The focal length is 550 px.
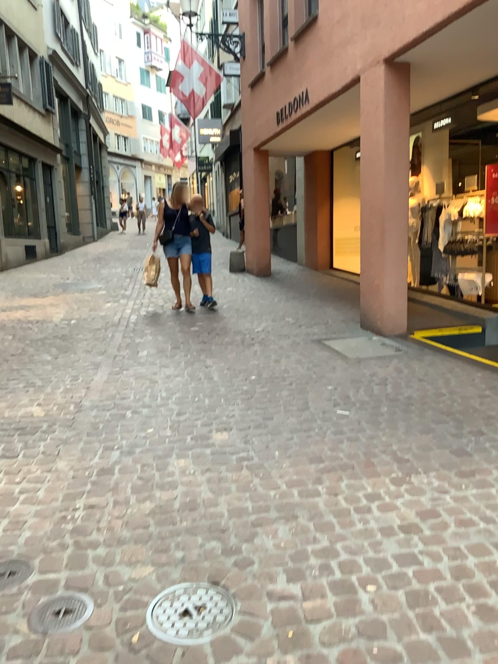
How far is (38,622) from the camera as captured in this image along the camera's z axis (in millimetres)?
1812

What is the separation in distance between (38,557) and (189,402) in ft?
5.92

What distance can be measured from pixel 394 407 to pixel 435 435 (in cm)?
50

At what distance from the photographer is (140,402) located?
12.7 feet

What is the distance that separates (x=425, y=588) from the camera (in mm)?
1905

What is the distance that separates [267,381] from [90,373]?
1480mm

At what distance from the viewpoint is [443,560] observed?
206 cm

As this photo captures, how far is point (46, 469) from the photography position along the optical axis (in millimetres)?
2889

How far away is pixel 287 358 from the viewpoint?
4930mm

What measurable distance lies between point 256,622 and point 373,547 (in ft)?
1.97

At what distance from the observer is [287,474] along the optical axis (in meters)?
2.78

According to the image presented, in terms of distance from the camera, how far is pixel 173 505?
8.24ft

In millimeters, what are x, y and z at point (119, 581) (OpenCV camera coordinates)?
(-468, 933, 2006)

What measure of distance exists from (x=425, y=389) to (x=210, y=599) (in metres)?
2.56

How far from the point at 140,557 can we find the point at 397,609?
0.96 metres

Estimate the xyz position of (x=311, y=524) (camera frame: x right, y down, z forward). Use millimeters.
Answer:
(267, 841, 2326)

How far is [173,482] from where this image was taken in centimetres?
273

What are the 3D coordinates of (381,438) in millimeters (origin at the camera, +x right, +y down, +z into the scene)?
(765, 652, 3162)
